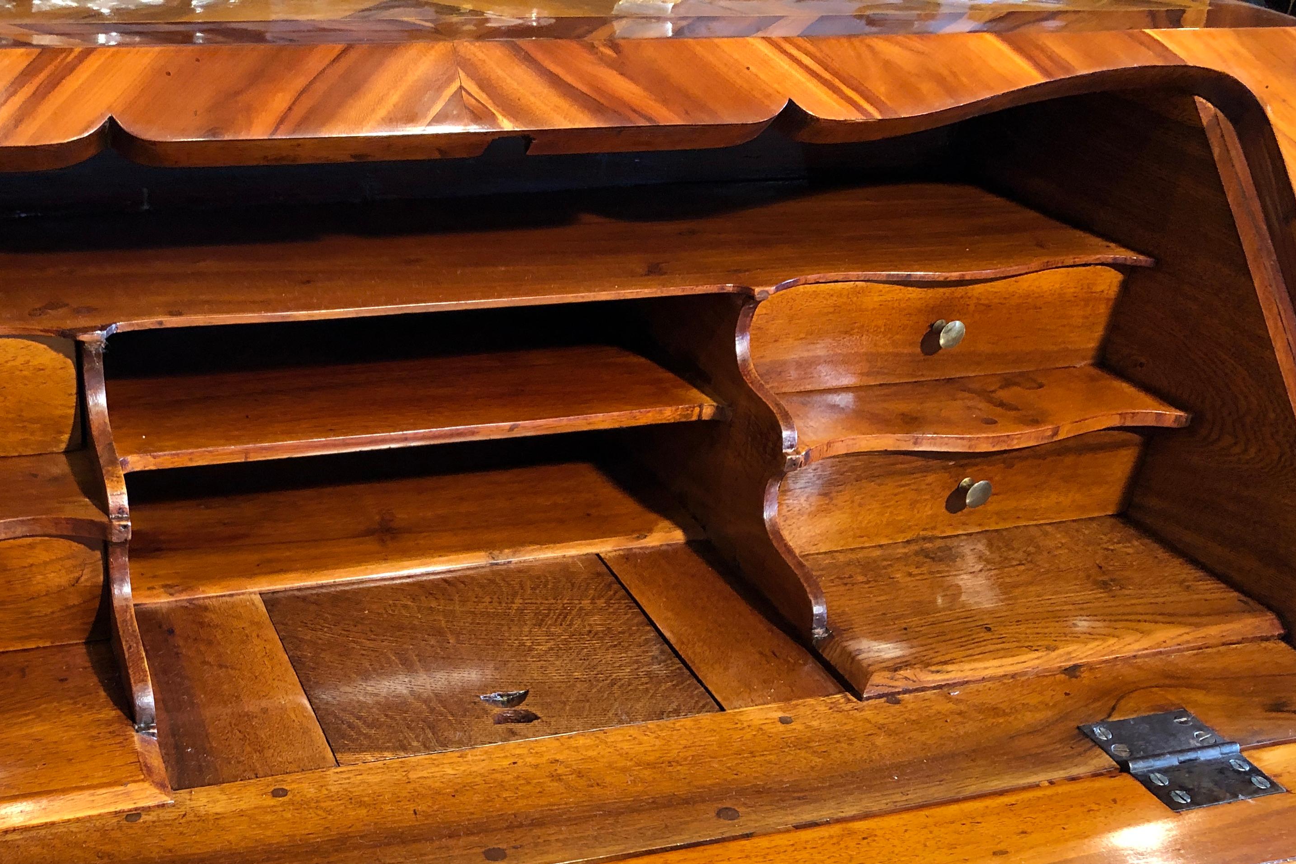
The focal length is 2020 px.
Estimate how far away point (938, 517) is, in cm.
99.2
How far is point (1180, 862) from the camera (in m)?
0.801
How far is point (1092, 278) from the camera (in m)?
0.980
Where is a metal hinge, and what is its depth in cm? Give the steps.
Pixel: (1181, 759)
Endpoints: (1084, 724), (1283, 792)
Apparent size = √((1283 - 1084)² + (792 - 724)²) = 210 px
True size ≈ 8.9 cm
Distance = focal length · true size / apparent size = 2020 · 8.9 / 210 = 85.6 cm
